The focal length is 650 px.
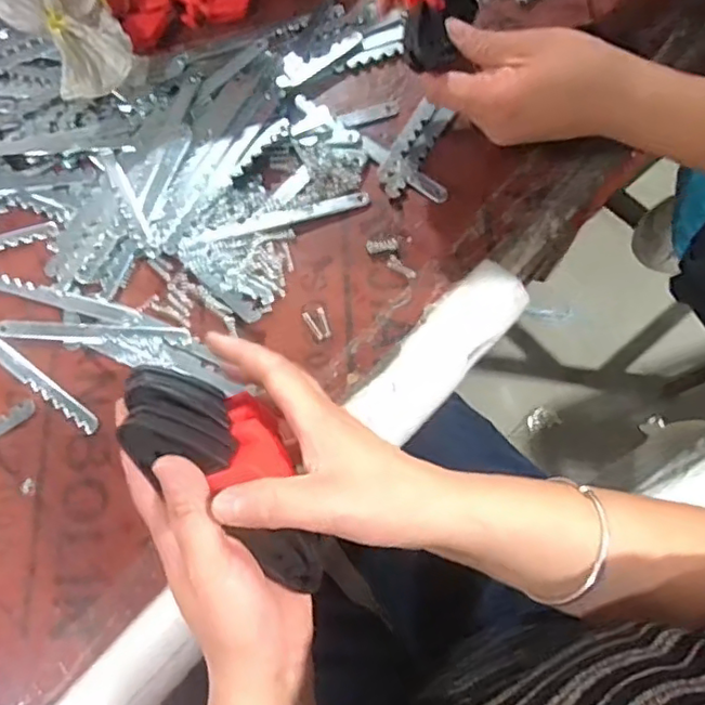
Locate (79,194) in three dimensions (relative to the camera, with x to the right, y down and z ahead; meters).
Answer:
(-0.214, -0.124, 0.501)

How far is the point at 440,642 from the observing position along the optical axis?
21.36 inches

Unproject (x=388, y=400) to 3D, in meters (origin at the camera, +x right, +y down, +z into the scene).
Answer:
(0.024, 0.032, 0.443)

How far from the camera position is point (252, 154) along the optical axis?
1.649ft

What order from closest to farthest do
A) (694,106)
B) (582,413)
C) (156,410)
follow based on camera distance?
1. (156,410)
2. (694,106)
3. (582,413)

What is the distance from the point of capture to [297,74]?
525 millimetres

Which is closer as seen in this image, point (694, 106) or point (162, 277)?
point (694, 106)

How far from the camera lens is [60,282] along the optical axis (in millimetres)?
482

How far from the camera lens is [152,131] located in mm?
508

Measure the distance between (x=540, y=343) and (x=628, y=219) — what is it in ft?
1.109

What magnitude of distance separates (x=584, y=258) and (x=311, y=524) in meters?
0.951

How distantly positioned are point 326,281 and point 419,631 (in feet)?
0.979

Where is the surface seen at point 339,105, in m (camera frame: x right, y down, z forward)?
(-0.011, -0.204, 0.531)

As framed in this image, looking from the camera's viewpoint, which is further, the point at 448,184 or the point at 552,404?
the point at 552,404

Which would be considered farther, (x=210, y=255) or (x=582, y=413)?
(x=582, y=413)

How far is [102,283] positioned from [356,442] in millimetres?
257

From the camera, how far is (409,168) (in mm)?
502

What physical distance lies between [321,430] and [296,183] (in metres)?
0.240

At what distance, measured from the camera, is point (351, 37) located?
1.775 ft

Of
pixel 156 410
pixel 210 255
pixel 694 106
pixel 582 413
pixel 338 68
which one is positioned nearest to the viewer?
pixel 156 410

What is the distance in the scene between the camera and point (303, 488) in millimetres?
309

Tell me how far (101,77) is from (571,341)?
3.079 ft

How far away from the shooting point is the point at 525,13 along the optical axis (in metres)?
0.547
